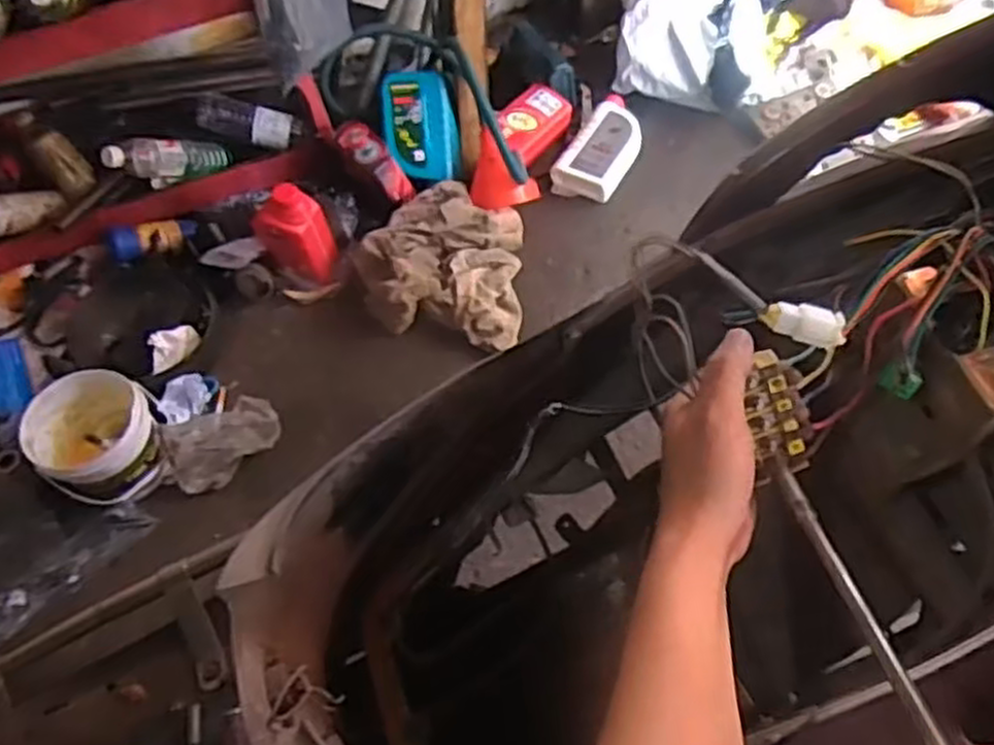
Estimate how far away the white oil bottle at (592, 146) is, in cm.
153.0
